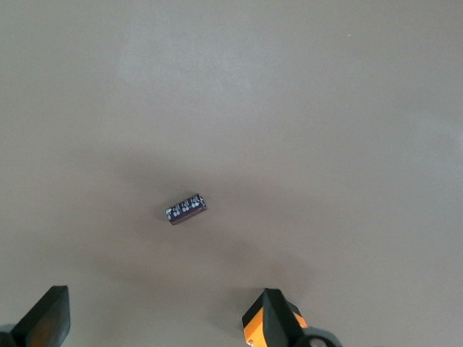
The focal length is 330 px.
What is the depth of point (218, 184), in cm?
54.7
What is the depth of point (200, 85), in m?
0.52
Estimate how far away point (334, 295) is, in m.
0.58
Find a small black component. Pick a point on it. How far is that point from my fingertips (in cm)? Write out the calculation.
Where the fingertips would meet: pixel (169, 296), depth ≈ 16.4 cm
Small black component: pixel (193, 205), depth ≈ 53.0 cm
Forward = object depth - fingertip depth = 53.0 - 16.4 = 36.6 cm
Right of the fingertips ≈ 1.5 cm
Down from the fingertips ≈ -1.3 cm
Straight-line distance = sqrt(forward^2 + right^2 + down^2) = sqrt(36.6^2 + 1.5^2 + (-1.3)^2) = 36.7 cm
